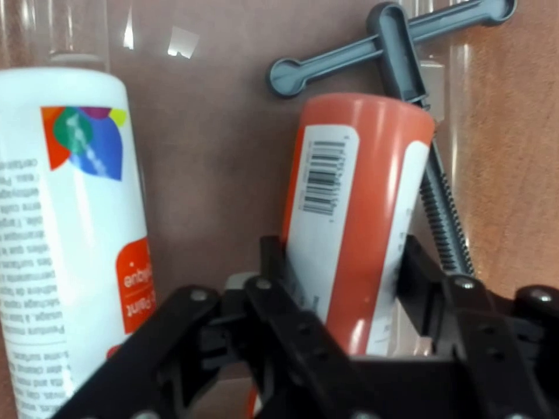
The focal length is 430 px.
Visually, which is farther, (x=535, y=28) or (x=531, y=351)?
(x=535, y=28)

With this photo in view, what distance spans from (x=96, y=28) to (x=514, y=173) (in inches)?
8.16

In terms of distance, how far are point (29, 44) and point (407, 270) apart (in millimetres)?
167

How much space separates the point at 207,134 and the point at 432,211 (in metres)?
0.104

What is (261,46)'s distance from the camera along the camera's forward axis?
0.619ft

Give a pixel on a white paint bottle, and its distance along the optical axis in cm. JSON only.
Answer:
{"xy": [47, 233], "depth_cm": 13.3}

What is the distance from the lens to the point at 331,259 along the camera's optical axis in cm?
14.5

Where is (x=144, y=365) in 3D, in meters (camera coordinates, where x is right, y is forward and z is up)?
(-0.029, 0.090, -0.033)

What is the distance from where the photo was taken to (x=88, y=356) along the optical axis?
0.146 metres

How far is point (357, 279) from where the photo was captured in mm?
144

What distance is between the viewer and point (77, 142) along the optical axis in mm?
131

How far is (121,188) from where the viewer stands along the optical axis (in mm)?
144

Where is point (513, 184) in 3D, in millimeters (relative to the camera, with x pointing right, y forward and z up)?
(119, 223, 13)

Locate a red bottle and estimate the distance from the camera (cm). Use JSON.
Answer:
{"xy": [372, 174], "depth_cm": 13.9}

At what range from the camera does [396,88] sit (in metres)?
0.181

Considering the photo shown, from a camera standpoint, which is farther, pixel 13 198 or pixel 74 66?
pixel 74 66

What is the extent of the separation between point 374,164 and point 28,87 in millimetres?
108

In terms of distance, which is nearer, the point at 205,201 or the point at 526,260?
the point at 205,201

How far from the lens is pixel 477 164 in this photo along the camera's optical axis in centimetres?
21.6
